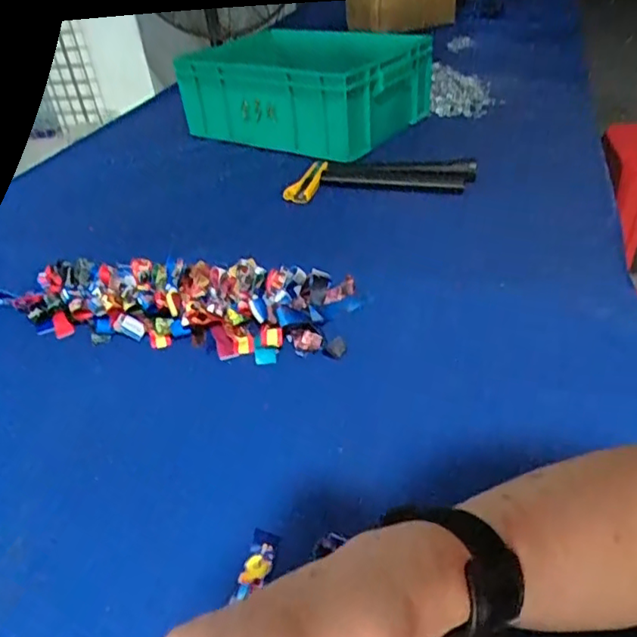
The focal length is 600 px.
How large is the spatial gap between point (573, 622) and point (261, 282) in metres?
0.447

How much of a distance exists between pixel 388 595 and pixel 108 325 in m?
0.509

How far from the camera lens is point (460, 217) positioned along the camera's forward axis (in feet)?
3.075

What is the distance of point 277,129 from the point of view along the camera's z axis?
3.451 feet

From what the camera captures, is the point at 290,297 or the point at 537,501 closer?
the point at 537,501

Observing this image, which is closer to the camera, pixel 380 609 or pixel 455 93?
pixel 380 609

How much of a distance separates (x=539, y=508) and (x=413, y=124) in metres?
0.925

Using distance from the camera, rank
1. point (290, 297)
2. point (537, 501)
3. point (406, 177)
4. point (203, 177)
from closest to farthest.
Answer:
point (537, 501), point (290, 297), point (406, 177), point (203, 177)

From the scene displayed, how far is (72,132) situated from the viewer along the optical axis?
2078 mm

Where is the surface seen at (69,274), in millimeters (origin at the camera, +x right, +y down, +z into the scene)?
(-303, -54, 724)

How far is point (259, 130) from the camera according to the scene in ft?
3.534

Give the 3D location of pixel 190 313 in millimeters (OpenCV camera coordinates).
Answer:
(-132, -5, 614)

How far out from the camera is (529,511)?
0.955 feet

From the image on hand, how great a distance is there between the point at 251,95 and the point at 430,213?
0.381 meters

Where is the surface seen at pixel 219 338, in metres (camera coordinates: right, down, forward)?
(-0.105, 0.021, 0.631)

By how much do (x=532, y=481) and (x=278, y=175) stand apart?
81.7 centimetres

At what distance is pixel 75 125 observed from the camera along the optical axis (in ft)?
6.759

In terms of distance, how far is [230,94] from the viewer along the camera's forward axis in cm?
106.1

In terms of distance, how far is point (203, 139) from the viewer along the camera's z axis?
1.192 meters

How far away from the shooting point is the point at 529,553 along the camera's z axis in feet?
0.915

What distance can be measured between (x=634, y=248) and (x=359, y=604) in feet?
5.722

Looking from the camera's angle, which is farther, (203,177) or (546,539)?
(203,177)

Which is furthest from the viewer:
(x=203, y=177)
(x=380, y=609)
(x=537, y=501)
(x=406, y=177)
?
(x=203, y=177)
